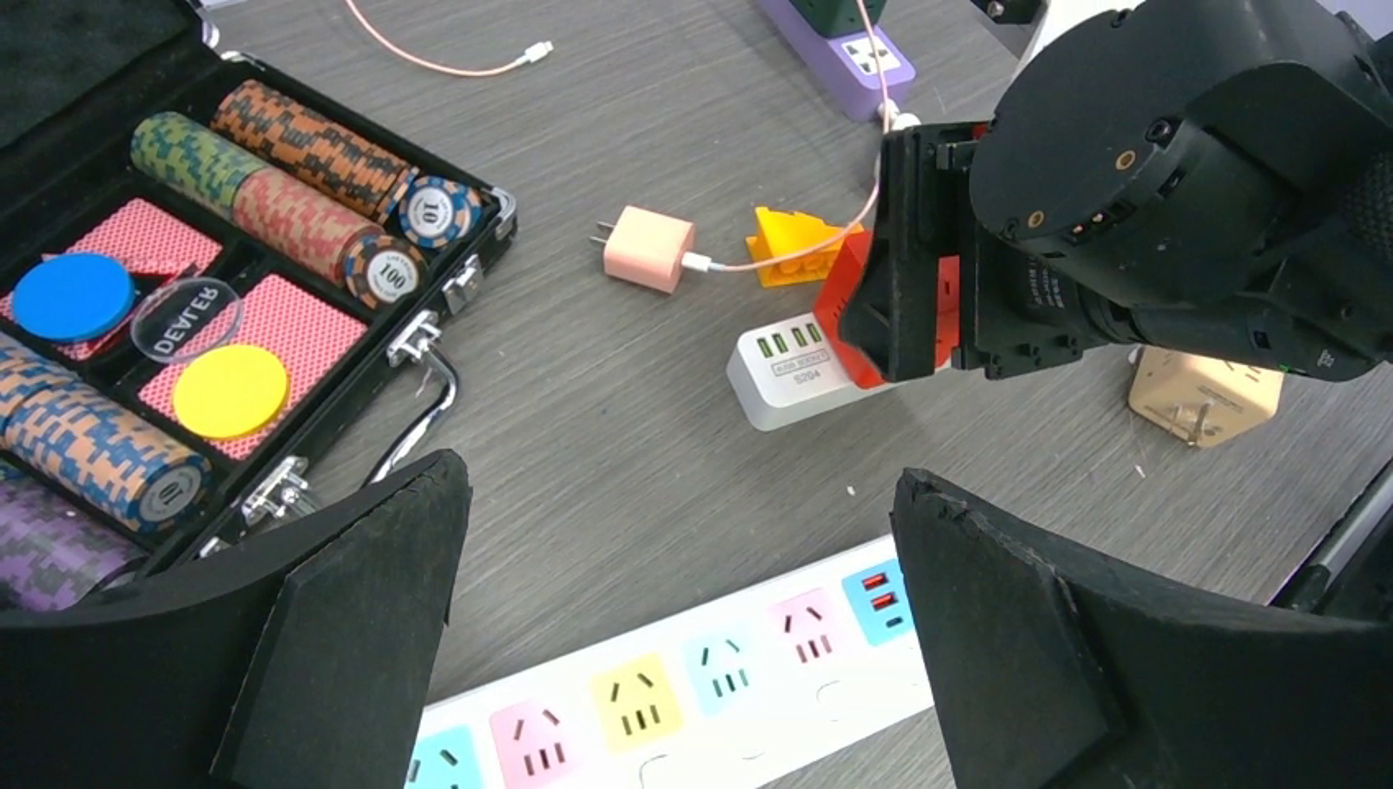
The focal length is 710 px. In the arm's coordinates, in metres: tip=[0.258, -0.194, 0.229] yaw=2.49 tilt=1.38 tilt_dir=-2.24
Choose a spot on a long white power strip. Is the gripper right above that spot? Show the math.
Long white power strip: pixel (690, 691)
Going straight down, the gripper lands at: (630, 642)
Gap right in the image: about 0.027 m
Gap up in the image: about -0.019 m
Image right, in the arm's axes = (cos(yaw), sin(yaw)) = (cos(2.49), sin(2.49)) = (-0.795, 0.606)
Image up, in the arm's axes = (-sin(yaw), cos(yaw)) = (-0.606, -0.795)
Move = gap right * image right + gap up * image up = 0.027 * (-0.795, 0.606) + (-0.019) * (-0.606, -0.795) = (-0.010, 0.031) m
New position = tip + move = (0.258, -0.194) + (-0.010, 0.031) = (0.248, -0.163) m
Length of the move = sqrt((-0.010)^2 + 0.031^2) = 0.033 m
Lined up (within 0.02 m)? 0.033 >= 0.02, so no
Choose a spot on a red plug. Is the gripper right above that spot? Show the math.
Red plug: pixel (835, 286)
Going straight down, the gripper lands at: (630, 642)
Gap right in the image: about 0.096 m
Gap up in the image: about 0.174 m
Image right, in the arm's axes = (cos(yaw), sin(yaw)) = (cos(2.49), sin(2.49)) = (-0.795, 0.606)
Image up, in the arm's axes = (-sin(yaw), cos(yaw)) = (-0.606, -0.795)
Move = gap right * image right + gap up * image up = 0.096 * (-0.795, 0.606) + 0.174 * (-0.606, -0.795) = (-0.182, -0.080) m
New position = tip + move = (0.258, -0.194) + (-0.182, -0.080) = (0.076, -0.274) m
Length of the move = sqrt((-0.182)^2 + (-0.080)^2) = 0.199 m
Lined up (within 0.02 m)? 0.199 >= 0.02, so no
